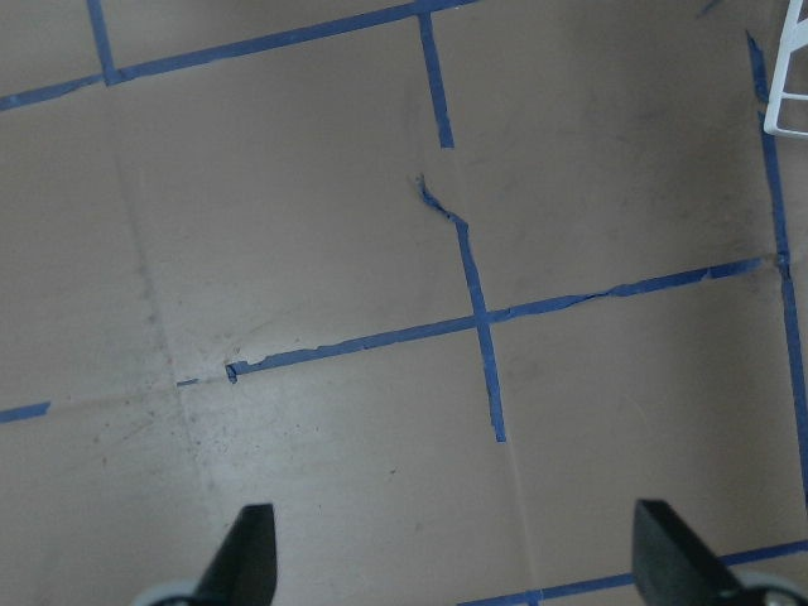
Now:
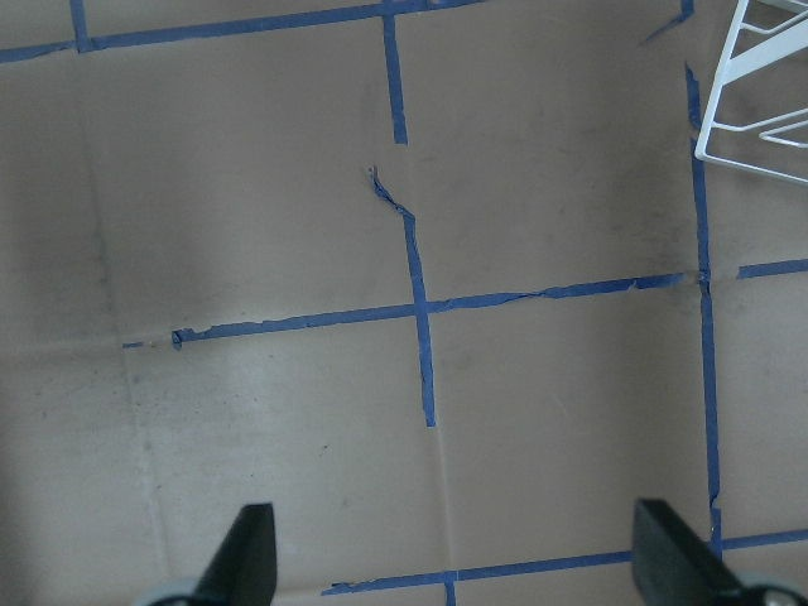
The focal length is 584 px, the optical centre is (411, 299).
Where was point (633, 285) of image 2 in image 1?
[706, 276]
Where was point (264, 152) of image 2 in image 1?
[305, 170]
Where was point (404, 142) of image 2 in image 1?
[451, 145]
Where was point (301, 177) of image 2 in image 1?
[345, 193]
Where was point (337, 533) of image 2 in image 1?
[413, 559]
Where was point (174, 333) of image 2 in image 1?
[228, 367]
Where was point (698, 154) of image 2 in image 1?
[768, 129]
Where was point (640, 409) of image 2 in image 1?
[724, 406]
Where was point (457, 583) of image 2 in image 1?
[542, 602]
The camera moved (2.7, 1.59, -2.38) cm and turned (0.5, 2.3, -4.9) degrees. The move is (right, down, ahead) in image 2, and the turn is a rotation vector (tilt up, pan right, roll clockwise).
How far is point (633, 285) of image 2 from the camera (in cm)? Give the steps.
Match in image 1: (706, 276)
Lens distortion: small
With the camera's turn undone = (706, 276) rotated by (-0.5, -2.3, 4.9) degrees = (678, 305)
Disparity in x = 678 - 633 = 45 px
Pixels from centre = 678 - 411 = 267 px
Depth = (focal length · move right - pixels from centre · move ahead) / disparity = (584 · 2.7 - 267 · (-2.38)) / 45 = (1576.8 - (-635.46)) / 45 = 2212.26 / 45 = 49.2 cm
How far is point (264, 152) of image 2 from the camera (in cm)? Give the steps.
Match in image 1: (305, 170)
Lens distortion: small
With the camera's turn undone = (305, 170) rotated by (-0.5, -2.3, 4.9) degrees = (292, 165)
Disparity in x = 292 - 264 = 28 px
Pixels from centre = 292 - 411 = -119 px
Depth = (focal length · move right - pixels from centre · move ahead) / disparity = (584 · 2.7 - (-119) · (-2.38)) / 28 = (1576.8 - 283.22) / 28 = 1293.58 / 28 = 46.2 cm
